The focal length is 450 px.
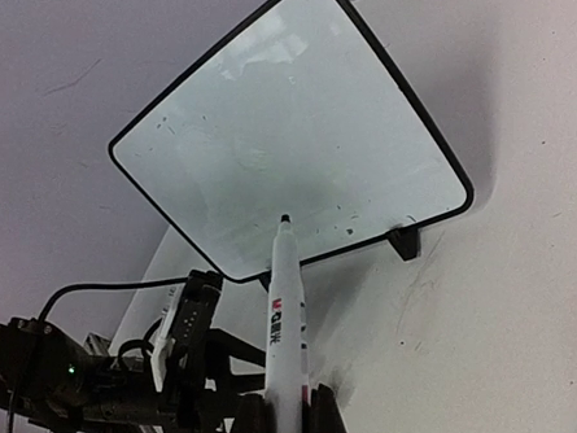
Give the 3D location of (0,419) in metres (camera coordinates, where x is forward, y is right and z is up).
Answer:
(0.649, -0.524, -0.383)

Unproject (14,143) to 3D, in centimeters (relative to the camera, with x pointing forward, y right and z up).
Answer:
(62.2, -44.2, 11.1)

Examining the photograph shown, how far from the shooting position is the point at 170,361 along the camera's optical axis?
28.9 centimetres

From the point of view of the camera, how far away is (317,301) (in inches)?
17.02

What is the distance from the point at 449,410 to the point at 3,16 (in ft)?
2.589

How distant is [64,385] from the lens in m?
0.278

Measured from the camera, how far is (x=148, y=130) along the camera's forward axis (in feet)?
1.285

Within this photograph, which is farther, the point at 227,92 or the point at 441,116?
the point at 441,116

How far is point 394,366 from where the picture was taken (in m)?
0.336

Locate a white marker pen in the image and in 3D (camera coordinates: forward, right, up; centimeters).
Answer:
(287, 327), at (11.1, 0.0, -2.8)

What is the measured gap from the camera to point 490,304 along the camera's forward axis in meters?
0.300

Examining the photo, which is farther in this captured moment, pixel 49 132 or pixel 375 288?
pixel 49 132

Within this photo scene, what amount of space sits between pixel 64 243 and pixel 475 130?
647 mm

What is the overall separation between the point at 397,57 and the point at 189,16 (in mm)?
439

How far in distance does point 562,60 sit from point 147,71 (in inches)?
25.50

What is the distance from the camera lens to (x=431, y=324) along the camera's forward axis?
33.0cm

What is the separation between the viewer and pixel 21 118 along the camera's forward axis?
62.1cm
